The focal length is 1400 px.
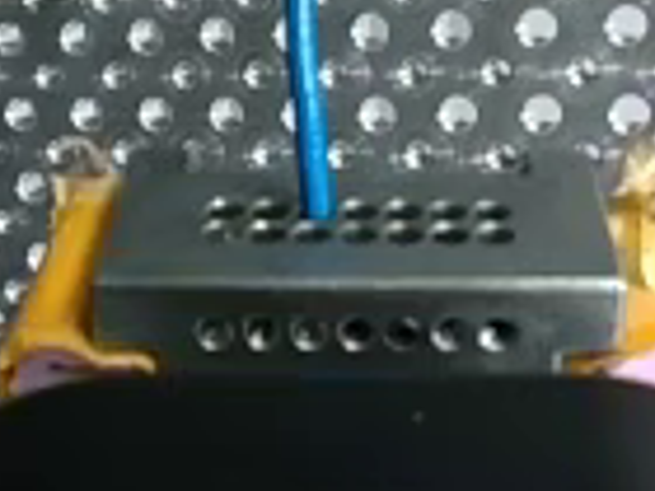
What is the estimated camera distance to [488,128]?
324mm

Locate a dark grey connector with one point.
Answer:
[348,278]

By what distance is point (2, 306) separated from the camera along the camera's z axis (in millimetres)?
392

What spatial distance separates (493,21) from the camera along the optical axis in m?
0.314

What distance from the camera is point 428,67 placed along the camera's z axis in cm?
32.4

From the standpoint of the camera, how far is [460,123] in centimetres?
32.6
